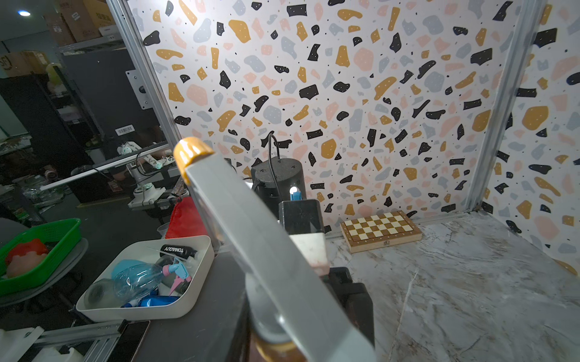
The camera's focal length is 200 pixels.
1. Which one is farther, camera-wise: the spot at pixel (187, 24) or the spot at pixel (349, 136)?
spot at pixel (349, 136)
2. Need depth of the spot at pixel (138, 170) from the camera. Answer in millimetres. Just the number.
724
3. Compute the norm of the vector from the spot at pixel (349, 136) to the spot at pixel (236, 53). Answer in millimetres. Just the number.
419
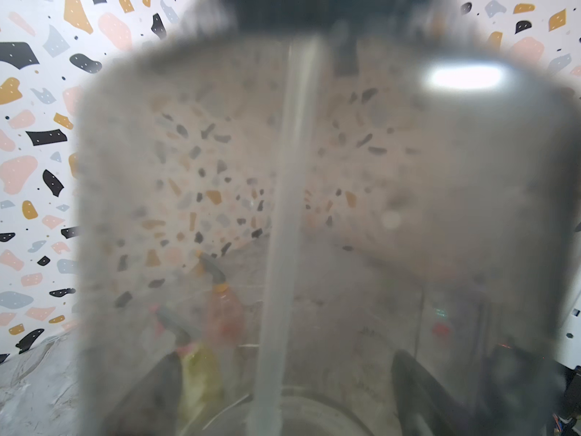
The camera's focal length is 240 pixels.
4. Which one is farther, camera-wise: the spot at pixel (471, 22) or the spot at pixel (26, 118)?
spot at pixel (471, 22)
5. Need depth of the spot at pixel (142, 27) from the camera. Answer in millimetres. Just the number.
534
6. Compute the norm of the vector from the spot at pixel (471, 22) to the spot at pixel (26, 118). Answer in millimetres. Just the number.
895
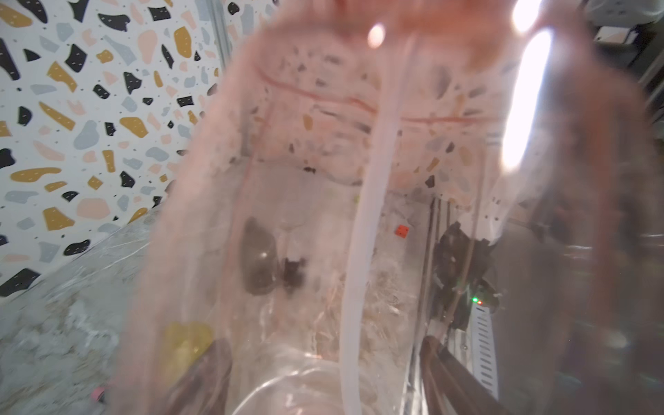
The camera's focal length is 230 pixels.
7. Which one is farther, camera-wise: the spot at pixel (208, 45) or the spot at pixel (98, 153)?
spot at pixel (208, 45)
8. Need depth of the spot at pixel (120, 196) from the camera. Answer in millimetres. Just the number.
588
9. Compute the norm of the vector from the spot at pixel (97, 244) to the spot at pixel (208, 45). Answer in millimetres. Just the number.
604
